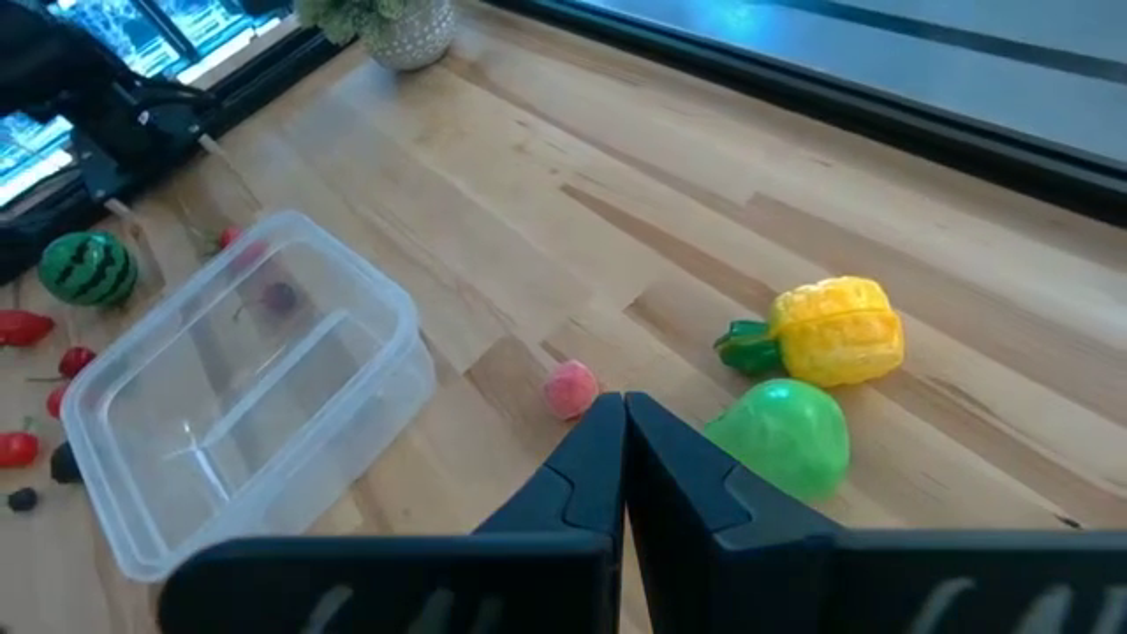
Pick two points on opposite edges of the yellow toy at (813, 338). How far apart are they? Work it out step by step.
Real size ~ 7.6 cm
Edges: (725, 362), (897, 316)
Size in pixels = sqrt((897 - 725)**2 + (362 - 316)**2) = 178 px
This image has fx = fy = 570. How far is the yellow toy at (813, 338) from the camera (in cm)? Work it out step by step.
Distance = focal length * real size / size in pixels = 570 * 7.6 / 178 = 24.3 cm
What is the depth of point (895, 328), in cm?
23.8
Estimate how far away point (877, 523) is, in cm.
23.2
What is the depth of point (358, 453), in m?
0.300
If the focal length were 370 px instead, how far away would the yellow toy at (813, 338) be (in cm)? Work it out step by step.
Distance = focal length * real size / size in pixels = 370 * 7.6 / 178 = 15.8 cm
